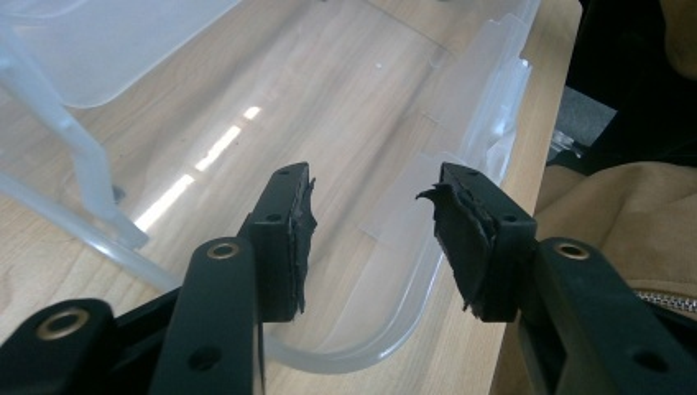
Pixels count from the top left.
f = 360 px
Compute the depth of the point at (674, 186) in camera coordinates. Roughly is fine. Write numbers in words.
two hundred fifty-six millimetres
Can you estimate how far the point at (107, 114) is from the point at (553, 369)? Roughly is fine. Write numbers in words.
two hundred sixty-three millimetres
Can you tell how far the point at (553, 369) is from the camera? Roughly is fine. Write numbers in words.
sixty-six millimetres
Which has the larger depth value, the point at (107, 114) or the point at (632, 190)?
the point at (632, 190)
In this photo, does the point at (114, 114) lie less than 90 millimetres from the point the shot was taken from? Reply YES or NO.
NO
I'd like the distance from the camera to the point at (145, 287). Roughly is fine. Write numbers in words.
one hundred eighty-nine millimetres
